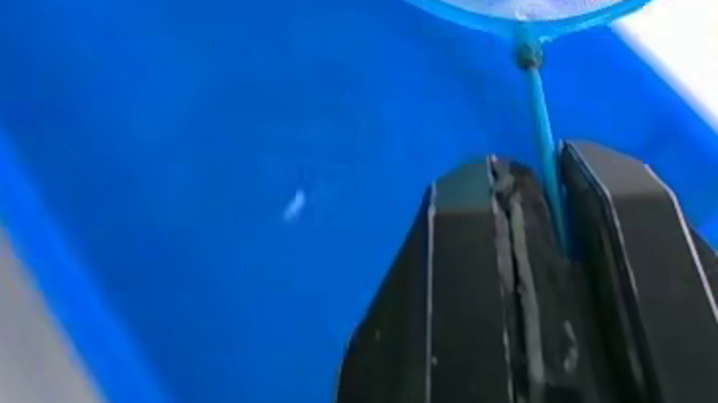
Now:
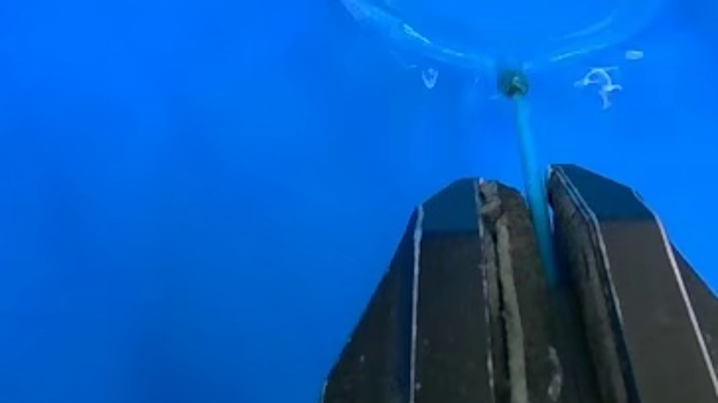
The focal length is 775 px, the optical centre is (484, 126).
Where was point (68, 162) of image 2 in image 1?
[71, 58]
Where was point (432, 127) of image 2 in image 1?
[269, 59]
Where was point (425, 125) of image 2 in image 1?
[265, 58]
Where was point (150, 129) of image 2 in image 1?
[115, 49]
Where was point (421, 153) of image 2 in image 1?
[263, 69]
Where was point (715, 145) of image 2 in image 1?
[408, 81]
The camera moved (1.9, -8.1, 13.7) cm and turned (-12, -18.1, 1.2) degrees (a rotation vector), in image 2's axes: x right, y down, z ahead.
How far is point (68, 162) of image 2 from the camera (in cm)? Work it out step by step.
Same point in image 1: (71, 58)
Lens distortion: small
Without the rotation = (71, 58) rotated by (12, 18.1, -1.2) degrees = (336, -90)
Shift in x = 336 − 68 = 268 px
Pixels from centre = 336 − 484 = -148 px
Depth = (focal length × move right − pixels from centre × move ahead) / shift = (775 × 1.9 − (-148) × 13.7) / 268 = (1472.5 − (-2027.6)) / 268 = 3500.1 / 268 = 13.1 cm
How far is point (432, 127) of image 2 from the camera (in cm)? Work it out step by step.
Same point in image 1: (269, 59)
Lens distortion: small
Without the rotation = (269, 59) rotated by (12, 18.1, -1.2) degrees = (513, -104)
Shift in y = -104 − 127 = -231 px
Pixels from centre = -104 − 126 = -230 px
Depth = (focal length × move down − pixels from centre × move ahead) / shift = (775 × (-8.1) − (-230) × 13.7) / (-231) = (-6277.5 − (-3151)) / (-231) = -3126.5 / (-231) = 13.5 cm
